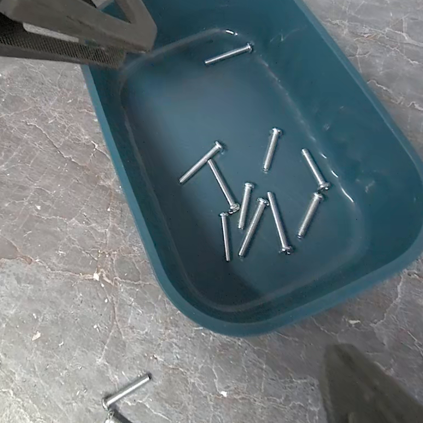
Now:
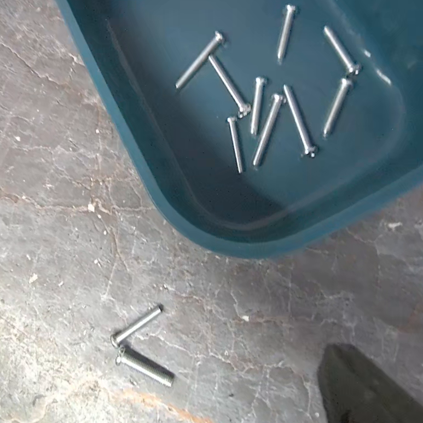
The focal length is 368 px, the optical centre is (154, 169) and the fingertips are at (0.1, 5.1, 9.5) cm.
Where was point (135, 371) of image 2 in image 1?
out of view
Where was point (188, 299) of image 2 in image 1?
[174, 370]
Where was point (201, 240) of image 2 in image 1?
[190, 314]
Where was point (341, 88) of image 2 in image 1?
[314, 200]
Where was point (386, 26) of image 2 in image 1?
[351, 154]
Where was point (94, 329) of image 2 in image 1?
[87, 390]
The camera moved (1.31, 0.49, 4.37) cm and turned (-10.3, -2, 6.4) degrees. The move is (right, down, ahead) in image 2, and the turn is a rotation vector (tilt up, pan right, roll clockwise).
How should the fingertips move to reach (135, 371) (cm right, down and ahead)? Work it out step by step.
Same point in image 1: out of view, so can't triangulate
Depth by eye ≈ 21.1 cm
Right of the camera ≈ -1.1 cm
Down from the camera ≈ 10.8 cm
From the fingertips = (right, down, depth) − fingertips = (-1.1, 10.8, 21.1) − (0.1, 5.1, 9.5) = (-1.2, 5.7, 11.6) cm
Would the fingertips close on that exact spot? no
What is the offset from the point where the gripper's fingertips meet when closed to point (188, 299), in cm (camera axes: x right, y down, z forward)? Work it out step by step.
Same point in image 1: (174, 370)
Lens distortion: small, but non-square pixels can throw off triangulation
Depth by eye ≈ 21.5 cm
Right of the camera ≈ 2.0 cm
Down from the camera ≈ 7.0 cm
From the fingertips = (right, down, depth) − fingertips = (2.0, 7.0, 21.5) − (0.1, 5.1, 9.5) = (1.9, 1.9, 12.0) cm
Would the fingertips close on that exact spot? no
